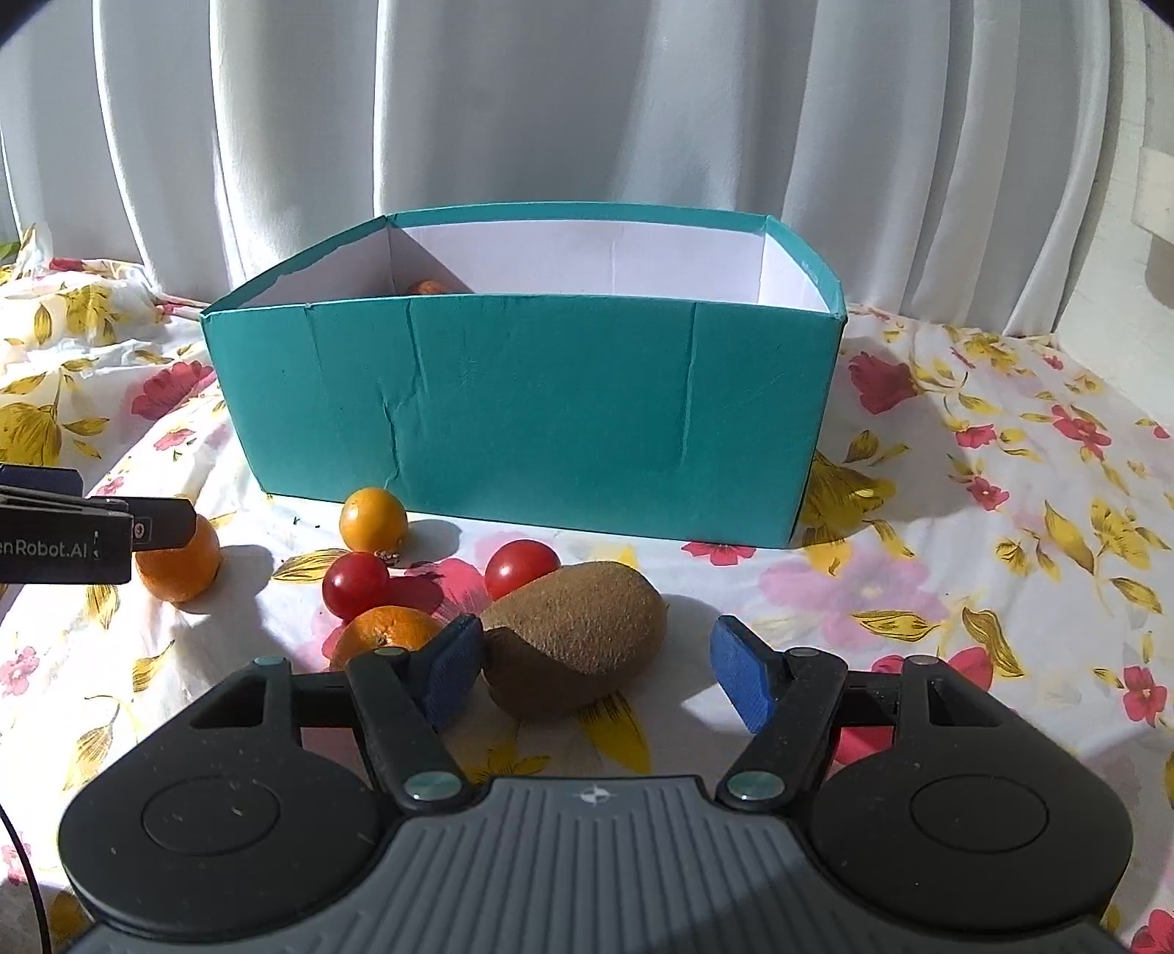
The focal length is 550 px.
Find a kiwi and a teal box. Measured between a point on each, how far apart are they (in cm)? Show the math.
Kiwi: at (579, 638), depth ≈ 16.4 cm
Teal box: at (529, 410), depth ≈ 21.0 cm
Offset across the image ≈ 7.9 cm
Depth offset = 21.0 − 16.4 = 4.6 cm
Distance = √(offset across the image² + depth offset²) = √(7.9² + 4.6²) = 9.1 cm
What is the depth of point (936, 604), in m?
0.207
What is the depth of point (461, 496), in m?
0.246
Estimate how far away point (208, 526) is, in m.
0.215
